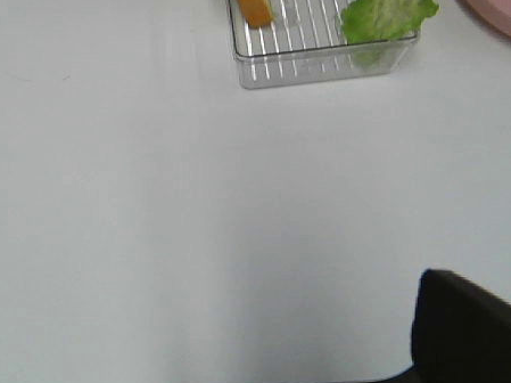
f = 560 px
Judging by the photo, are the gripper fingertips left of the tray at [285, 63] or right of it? left
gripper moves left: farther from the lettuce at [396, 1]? Yep.
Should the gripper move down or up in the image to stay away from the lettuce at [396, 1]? down
